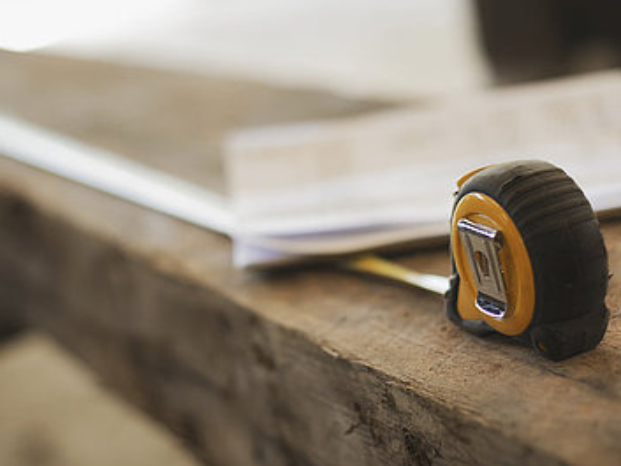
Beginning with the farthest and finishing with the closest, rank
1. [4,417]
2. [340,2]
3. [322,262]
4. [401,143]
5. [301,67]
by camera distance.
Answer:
1. [340,2]
2. [301,67]
3. [4,417]
4. [401,143]
5. [322,262]

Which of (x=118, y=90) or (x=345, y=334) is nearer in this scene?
(x=345, y=334)

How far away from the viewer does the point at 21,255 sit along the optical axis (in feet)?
3.29

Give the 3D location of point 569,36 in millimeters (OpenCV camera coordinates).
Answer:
(709, -540, 2557)

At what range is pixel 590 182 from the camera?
663mm

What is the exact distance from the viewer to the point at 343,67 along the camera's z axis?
3.59 m

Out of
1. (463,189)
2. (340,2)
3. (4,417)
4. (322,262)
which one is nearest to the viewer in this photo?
(463,189)

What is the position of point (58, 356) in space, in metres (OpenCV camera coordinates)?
(-0.59, 0.29, 2.19)

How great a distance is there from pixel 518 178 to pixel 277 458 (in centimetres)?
33

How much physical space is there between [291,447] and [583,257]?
281 mm

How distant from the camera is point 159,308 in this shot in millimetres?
751

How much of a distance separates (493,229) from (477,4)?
7.87 ft

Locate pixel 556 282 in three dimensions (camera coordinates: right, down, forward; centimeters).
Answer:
(12, 2, 45)

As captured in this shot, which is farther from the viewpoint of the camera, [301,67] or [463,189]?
[301,67]

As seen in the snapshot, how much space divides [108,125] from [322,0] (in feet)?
12.8

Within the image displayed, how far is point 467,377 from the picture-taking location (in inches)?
18.7

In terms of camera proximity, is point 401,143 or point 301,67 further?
point 301,67

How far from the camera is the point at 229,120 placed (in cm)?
108

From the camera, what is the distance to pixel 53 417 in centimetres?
192

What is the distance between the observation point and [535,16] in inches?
102

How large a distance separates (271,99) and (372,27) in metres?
3.05

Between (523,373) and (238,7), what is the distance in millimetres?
4717

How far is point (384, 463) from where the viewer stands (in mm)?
529
